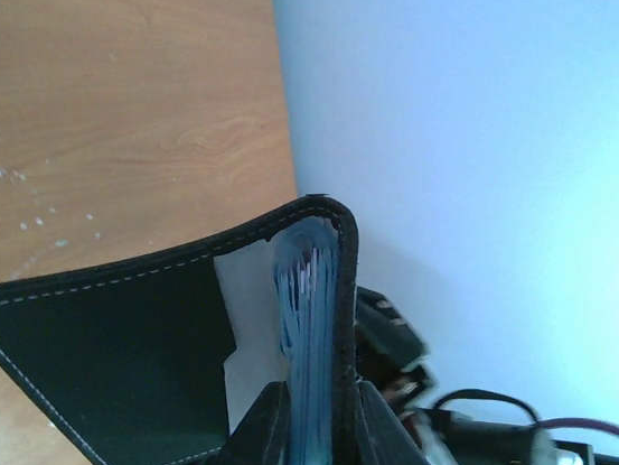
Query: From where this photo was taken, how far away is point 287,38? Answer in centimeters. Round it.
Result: Approximately 74 cm.
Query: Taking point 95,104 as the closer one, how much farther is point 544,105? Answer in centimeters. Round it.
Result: Approximately 26 cm.
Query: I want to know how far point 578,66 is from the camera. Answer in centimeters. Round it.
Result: Approximately 61 cm.
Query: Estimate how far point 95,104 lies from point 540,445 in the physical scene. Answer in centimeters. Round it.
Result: Approximately 42 cm.
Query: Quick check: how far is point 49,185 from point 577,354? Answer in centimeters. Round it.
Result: Approximately 78 cm.
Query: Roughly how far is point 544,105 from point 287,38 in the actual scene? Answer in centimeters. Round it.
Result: Approximately 42 cm.
